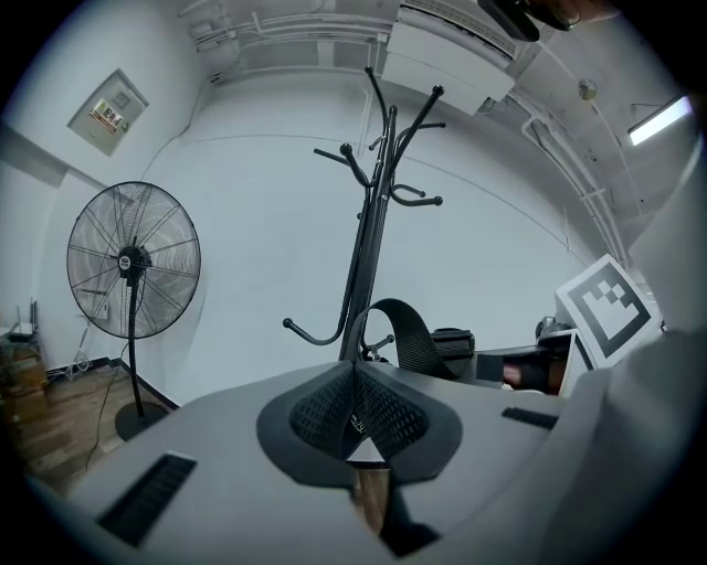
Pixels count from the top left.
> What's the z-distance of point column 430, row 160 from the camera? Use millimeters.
1105 millimeters.
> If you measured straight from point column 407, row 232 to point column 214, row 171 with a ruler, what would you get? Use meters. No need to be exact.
1.50 meters.
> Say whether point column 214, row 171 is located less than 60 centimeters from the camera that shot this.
Nope.
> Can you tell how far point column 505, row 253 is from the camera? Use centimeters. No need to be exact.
110 centimeters.
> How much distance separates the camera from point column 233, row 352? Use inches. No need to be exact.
33 inches.
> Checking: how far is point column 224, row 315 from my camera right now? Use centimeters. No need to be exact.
85 centimeters.
